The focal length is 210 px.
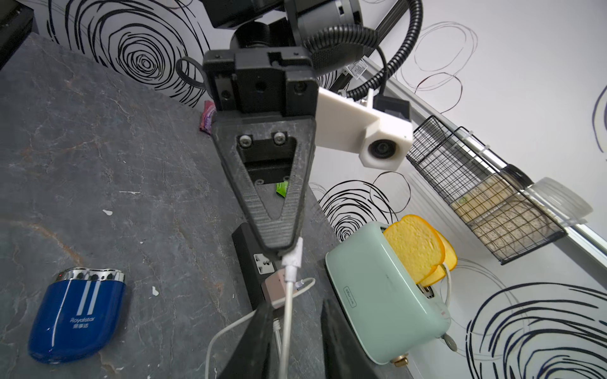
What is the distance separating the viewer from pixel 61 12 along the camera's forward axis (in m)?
0.430

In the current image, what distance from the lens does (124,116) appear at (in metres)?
0.402

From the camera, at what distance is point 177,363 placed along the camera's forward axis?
22.9 centimetres

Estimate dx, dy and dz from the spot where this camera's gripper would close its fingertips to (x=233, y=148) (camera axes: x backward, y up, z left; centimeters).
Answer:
(-3.2, 7.3, 3.9)

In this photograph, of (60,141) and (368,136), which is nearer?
(368,136)

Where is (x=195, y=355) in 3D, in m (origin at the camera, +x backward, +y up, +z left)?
(-0.243, -0.179, 0.117)

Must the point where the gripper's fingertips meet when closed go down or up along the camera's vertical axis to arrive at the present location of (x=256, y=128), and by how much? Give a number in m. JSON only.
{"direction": "up", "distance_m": 0.086}

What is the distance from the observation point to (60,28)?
442mm

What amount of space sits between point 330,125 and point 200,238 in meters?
0.284

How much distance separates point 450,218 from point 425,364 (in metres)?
0.334

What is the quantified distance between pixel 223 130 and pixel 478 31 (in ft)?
2.447

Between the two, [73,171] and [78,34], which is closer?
[73,171]

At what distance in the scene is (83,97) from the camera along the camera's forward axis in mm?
366

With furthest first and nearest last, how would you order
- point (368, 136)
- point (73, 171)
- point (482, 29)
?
point (482, 29) > point (73, 171) > point (368, 136)

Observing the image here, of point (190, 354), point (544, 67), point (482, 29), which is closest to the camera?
point (190, 354)

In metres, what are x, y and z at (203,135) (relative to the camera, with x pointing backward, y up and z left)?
(-0.540, 0.127, 0.240)

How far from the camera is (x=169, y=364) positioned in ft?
0.733

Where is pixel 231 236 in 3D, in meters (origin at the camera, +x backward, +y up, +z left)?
(-0.390, -0.082, 0.122)

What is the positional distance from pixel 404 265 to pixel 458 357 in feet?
0.873

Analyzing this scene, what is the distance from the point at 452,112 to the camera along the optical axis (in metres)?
0.558

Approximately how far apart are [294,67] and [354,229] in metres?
0.622

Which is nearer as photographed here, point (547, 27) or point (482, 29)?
point (547, 27)

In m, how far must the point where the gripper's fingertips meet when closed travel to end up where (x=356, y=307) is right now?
0.398

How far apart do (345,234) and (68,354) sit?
0.637m

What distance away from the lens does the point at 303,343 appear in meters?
0.350

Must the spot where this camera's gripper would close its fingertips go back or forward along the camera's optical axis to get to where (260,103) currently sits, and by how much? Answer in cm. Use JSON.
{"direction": "forward", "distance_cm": 3.9}

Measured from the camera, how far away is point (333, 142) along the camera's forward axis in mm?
175
